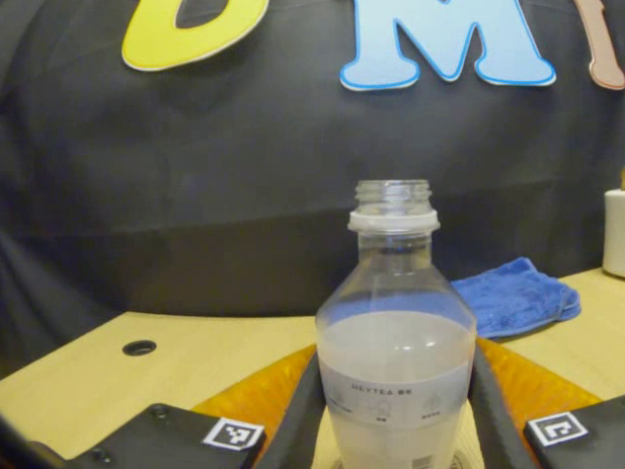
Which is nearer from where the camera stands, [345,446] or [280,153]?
[345,446]

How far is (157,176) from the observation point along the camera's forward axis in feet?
1.628

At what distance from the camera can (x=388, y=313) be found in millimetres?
102

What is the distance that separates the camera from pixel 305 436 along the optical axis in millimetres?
90

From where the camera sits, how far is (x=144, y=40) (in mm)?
450

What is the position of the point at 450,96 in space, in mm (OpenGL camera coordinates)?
(200, 235, -411)

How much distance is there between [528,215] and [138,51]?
0.772 meters

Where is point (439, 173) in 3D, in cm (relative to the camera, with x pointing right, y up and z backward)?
(18.2, 10.0, -43.4)

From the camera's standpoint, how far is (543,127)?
388mm

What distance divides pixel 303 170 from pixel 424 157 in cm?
18.0

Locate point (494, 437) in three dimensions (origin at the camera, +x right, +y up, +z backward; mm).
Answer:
(47, -70, -66)

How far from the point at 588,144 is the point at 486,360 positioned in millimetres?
524

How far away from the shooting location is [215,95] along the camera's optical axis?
462 mm

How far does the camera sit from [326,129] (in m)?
0.449

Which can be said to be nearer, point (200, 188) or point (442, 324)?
point (442, 324)

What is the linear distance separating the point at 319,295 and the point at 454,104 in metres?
0.388

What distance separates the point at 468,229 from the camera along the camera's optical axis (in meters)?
0.441

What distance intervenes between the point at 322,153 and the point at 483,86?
0.280m

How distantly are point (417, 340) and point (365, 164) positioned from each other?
38.7 cm

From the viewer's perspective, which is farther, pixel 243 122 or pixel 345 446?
pixel 243 122

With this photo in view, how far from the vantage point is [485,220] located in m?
0.435
